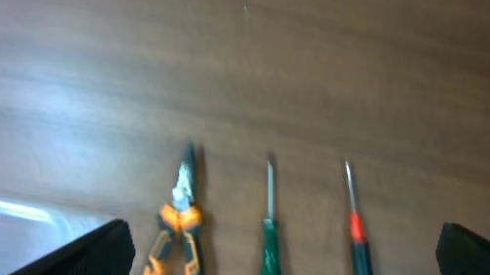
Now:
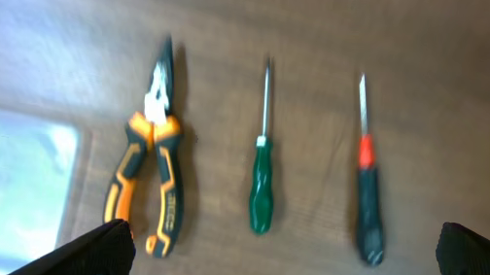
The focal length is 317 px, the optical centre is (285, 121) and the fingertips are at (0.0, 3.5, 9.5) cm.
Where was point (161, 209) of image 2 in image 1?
out of view
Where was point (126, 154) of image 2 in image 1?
[157, 239]
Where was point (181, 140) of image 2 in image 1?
[202, 225]
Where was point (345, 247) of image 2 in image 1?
out of view
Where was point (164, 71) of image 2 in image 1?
[188, 169]
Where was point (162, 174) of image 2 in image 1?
[187, 255]
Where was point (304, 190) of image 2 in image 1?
[308, 264]
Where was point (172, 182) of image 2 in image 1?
[195, 262]
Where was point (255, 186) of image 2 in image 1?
[265, 263]
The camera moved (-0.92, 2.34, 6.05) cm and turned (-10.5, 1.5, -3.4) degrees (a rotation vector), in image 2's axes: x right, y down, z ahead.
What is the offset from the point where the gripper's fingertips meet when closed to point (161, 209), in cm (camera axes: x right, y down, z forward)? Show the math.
Match in image 1: out of view, so can't triangulate
Depth ≈ 22.9 cm
Right of the camera = (x - centre x) * depth / focal length = (161 - 285) * 22.9 / 317 = -9.0 cm
Down from the camera = (y - centre y) * depth / focal length = (209 - 121) * 22.9 / 317 = 6.4 cm
Offset = (right, down, depth) - fingertips = (-9.0, 6.4, 22.9) - (0.0, 3.5, 9.5) = (-9.0, 2.9, 13.4) cm
Between the fingers? no
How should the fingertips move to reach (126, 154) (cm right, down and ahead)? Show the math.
Match in image 1: (157, 239)
Lens distortion: small
With the camera's turn undone = (157, 239) rotated by (10.5, -1.5, 3.4) degrees = (149, 170)
Disparity in x = 149 - 126 = 23 px
Pixels from centre = 149 - 285 = -136 px
Depth = (focal length * move right - pixels from centre * move ahead) / disparity = (317 * (-0.92) - (-136) * 6.05) / 23 = (-291.64 - (-822.8)) / 23 = 531.16 / 23 = 23.1 cm
Right of the camera = (x - centre x) * depth / focal length = (126 - 285) * 23.1 / 317 = -11.6 cm
Down from the camera = (y - centre y) * depth / focal length = (154 - 121) * 23.1 / 317 = 2.4 cm
Offset = (right, down, depth) - fingertips = (-11.6, 2.4, 23.1) - (0.0, 3.5, 9.5) = (-11.6, -1.1, 13.6) cm
Between the fingers? no
